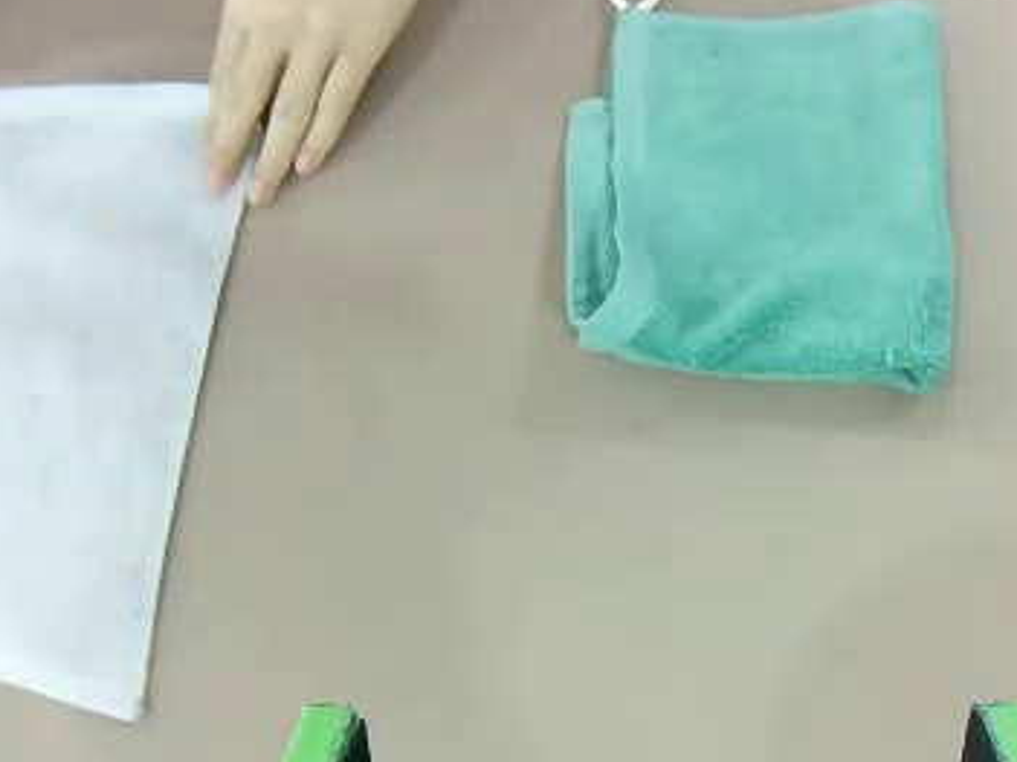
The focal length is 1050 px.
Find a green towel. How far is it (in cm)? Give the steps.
Position in the image: (757, 163)
Edge pixels: (566, 197), (946, 197)
Size in the image = 946 − 566 = 380 px
Real size ≈ 17.6 cm
Distance from the camera = focal length × real size ÷ size in the image = 1050 × 17.6 ÷ 380 = 48.6 cm
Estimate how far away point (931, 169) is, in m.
0.456
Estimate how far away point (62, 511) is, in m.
0.498
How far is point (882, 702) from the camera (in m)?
0.451
